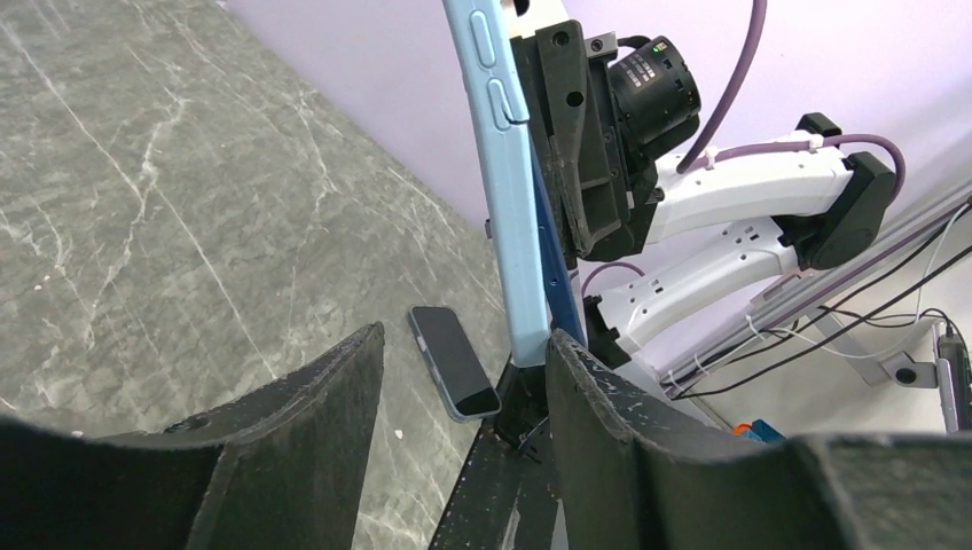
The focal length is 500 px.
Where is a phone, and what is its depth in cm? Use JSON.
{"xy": [467, 392], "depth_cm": 55.1}
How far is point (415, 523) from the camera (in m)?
0.42
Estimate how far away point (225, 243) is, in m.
0.49
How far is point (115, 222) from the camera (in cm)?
43.0
